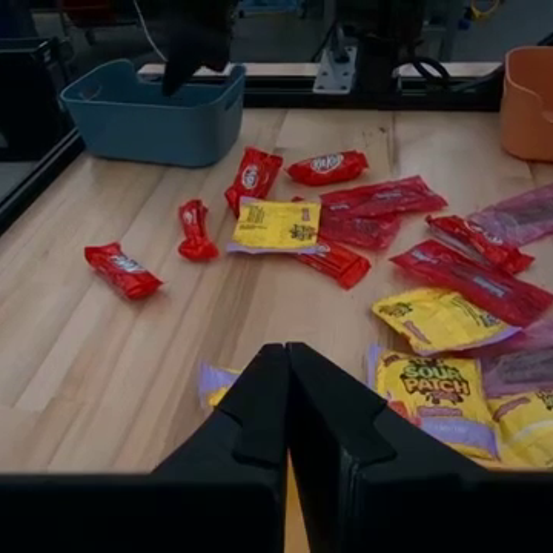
Query: Which one is more in the foreground, the yellow candy packet at [277, 229] or the teal bin?
Result: The yellow candy packet
Query: Is the yellow candy packet at [277, 229] more than 3 cm wide, edge to edge? True or false?
Result: True
Query: Determine the distance from the teal bin at [140, 125] to the yellow candy packet at [277, 229].
Result: 21.5 cm
